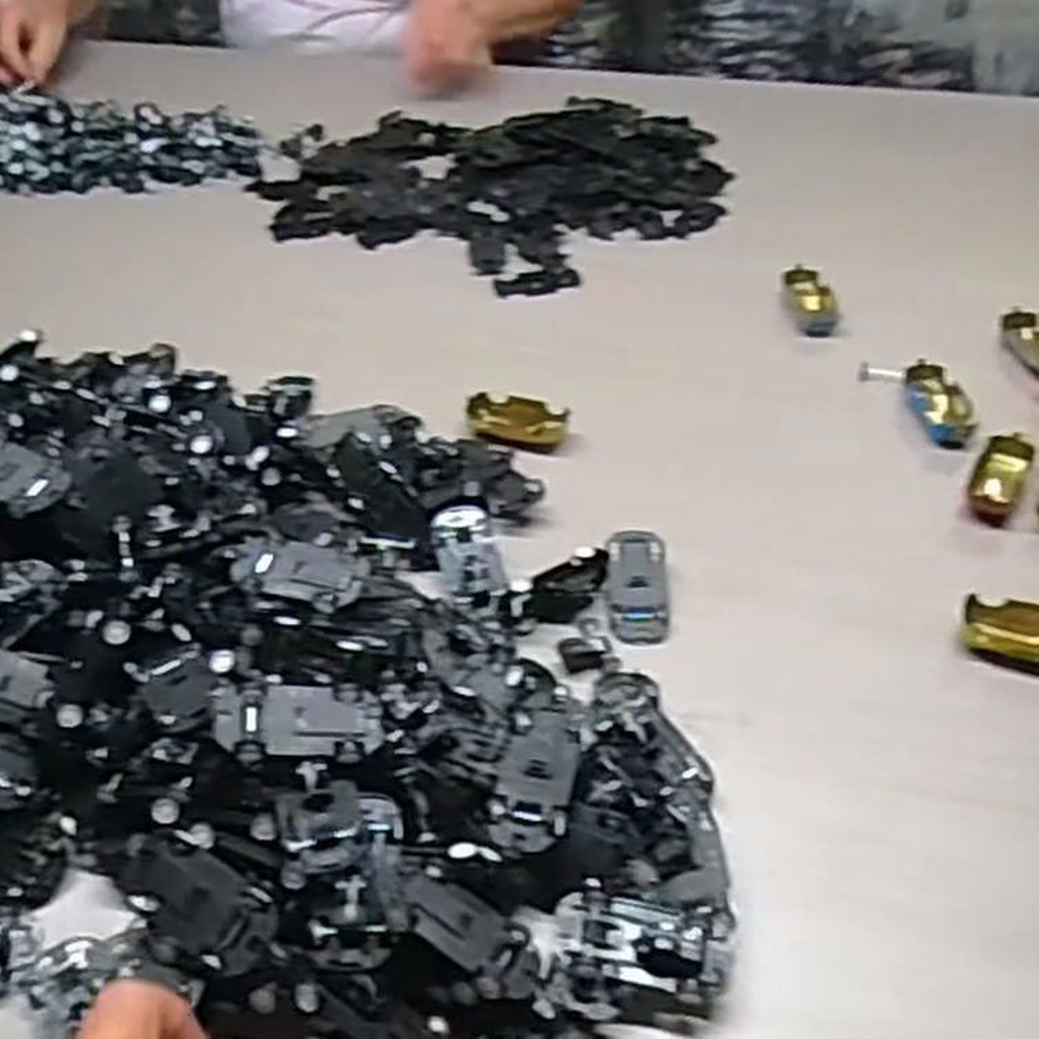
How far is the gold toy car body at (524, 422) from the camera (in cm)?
66.8
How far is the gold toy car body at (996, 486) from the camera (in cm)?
62.2
